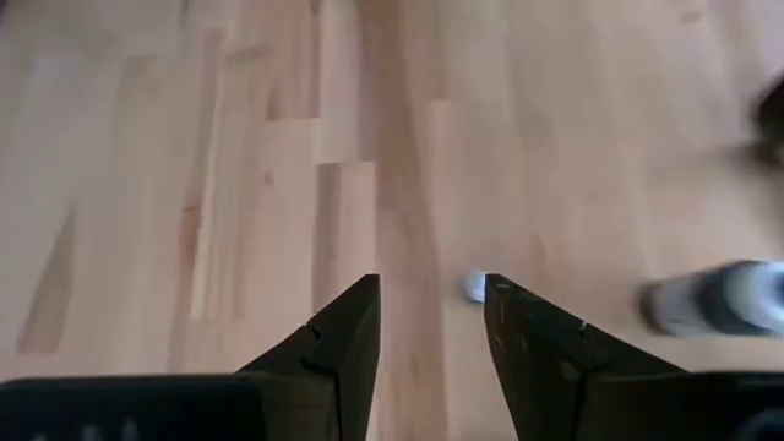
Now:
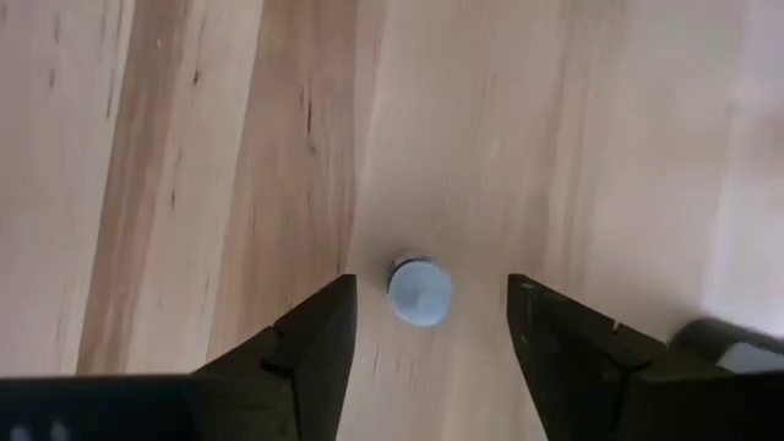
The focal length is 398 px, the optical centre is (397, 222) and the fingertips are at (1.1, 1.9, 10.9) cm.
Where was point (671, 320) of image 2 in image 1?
[628, 288]
